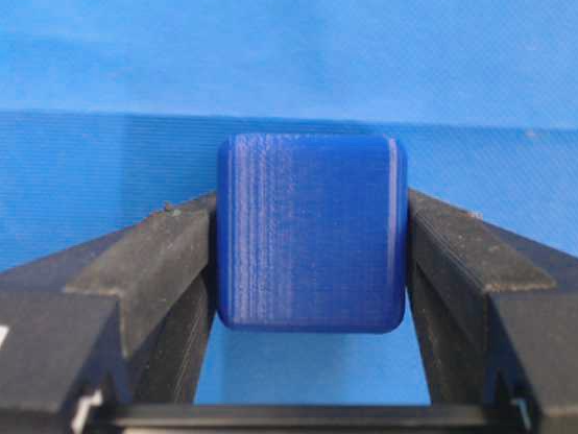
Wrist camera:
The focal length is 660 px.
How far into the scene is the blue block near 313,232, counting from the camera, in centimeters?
Its depth is about 12.9 cm.
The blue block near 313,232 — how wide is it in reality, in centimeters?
Roughly 3.7 cm.
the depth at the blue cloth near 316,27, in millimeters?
I'd estimate 167 mm.
